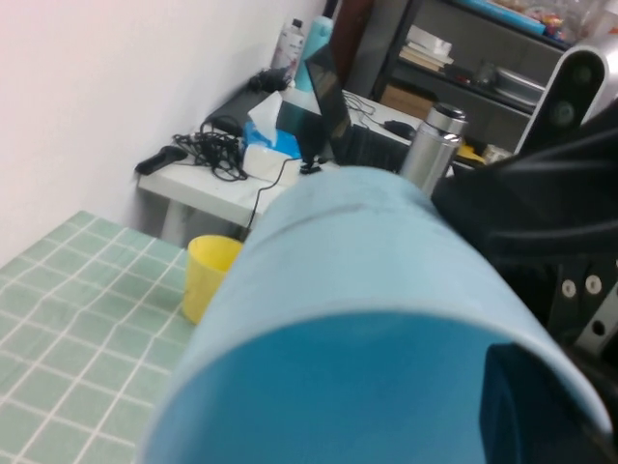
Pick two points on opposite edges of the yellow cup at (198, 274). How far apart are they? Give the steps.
Real size ~ 8.6 cm
Edges: (183, 301), (221, 236)
Size in pixels = sqrt((221 - 183)**2 + (301 - 236)**2) = 75 px
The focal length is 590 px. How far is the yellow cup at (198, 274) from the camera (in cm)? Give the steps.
Depth = focal length * real size / size in pixels = 590 * 8.6 / 75 = 67.7 cm
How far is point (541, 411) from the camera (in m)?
0.09
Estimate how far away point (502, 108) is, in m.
2.98
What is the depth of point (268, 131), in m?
1.21
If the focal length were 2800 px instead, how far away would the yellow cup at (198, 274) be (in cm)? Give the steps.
Depth = focal length * real size / size in pixels = 2800 * 8.6 / 75 = 321.1 cm
